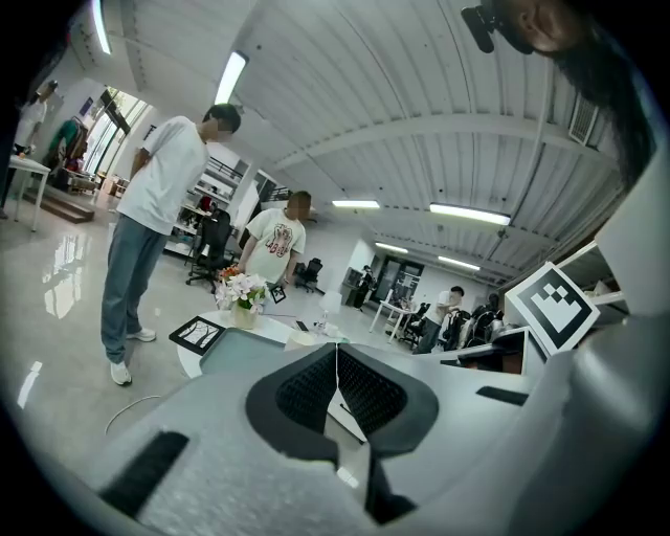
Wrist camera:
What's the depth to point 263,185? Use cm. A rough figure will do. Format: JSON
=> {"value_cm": 436}
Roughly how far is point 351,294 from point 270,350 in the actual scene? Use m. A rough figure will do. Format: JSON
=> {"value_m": 4.57}
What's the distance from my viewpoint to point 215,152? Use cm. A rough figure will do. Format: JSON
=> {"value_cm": 298}
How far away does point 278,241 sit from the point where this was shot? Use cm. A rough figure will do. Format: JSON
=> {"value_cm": 125}
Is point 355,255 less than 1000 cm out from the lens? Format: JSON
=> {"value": true}
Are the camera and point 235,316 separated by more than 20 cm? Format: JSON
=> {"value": true}
